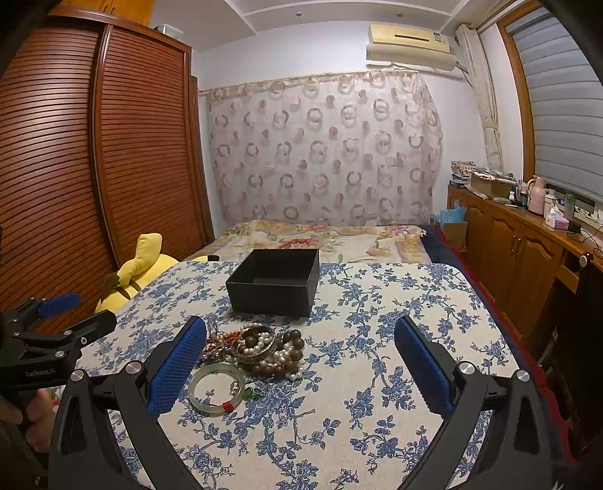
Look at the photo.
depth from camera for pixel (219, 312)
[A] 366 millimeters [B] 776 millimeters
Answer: A
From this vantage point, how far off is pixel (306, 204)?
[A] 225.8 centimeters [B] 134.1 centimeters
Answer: A
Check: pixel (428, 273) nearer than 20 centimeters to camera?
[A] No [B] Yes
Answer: A
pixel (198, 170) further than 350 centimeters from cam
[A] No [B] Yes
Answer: A
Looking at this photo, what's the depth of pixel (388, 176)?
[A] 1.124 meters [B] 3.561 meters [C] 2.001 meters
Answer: C
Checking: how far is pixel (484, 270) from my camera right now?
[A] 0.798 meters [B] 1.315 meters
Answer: B
